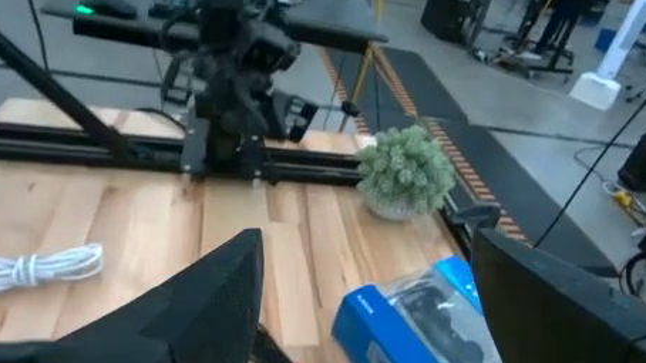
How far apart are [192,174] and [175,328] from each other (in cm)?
66.8

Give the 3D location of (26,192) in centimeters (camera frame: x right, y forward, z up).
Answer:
(-39.2, 61.2, -1.5)

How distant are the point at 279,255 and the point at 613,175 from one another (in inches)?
125.65

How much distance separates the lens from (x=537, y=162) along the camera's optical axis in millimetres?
2978

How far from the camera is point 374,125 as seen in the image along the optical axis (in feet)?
9.395

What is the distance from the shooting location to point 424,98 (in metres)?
3.464

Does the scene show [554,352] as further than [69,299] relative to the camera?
No

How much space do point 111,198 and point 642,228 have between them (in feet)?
9.349

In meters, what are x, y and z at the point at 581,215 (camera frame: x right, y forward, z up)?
(1.444, 2.535, -0.190)

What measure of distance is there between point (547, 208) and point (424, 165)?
2.169 metres

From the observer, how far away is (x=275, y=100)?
507mm

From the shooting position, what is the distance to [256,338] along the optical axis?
491 mm

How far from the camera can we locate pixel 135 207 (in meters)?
0.636

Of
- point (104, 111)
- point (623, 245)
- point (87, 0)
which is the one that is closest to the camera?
point (104, 111)

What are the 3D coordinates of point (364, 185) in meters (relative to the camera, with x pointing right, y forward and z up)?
(0.063, 0.687, -0.006)

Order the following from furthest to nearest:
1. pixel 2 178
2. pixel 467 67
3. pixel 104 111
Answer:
pixel 467 67 → pixel 104 111 → pixel 2 178

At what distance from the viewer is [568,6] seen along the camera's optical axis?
4.174 meters

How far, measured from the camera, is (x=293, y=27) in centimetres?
105.3

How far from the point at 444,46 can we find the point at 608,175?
7.572 ft

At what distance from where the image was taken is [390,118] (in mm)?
3049

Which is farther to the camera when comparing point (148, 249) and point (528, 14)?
point (528, 14)

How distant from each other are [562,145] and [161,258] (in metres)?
3.364
